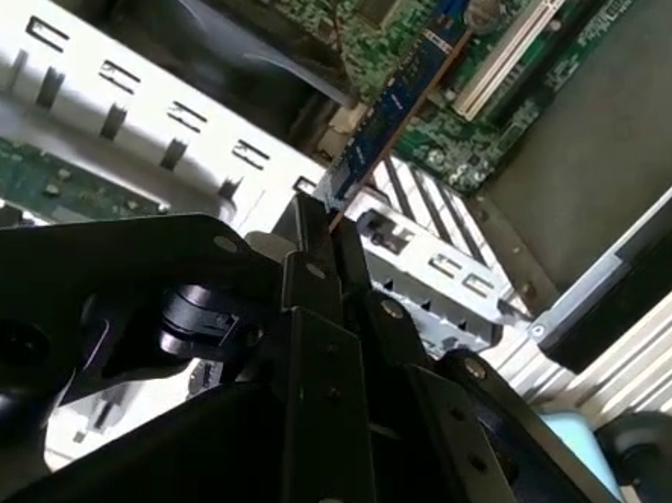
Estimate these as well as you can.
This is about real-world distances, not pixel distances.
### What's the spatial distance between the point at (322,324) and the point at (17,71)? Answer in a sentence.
I'd say 31.5 cm.

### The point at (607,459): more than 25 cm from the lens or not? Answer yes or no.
yes

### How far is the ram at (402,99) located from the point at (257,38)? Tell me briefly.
Approximately 6.3 cm.

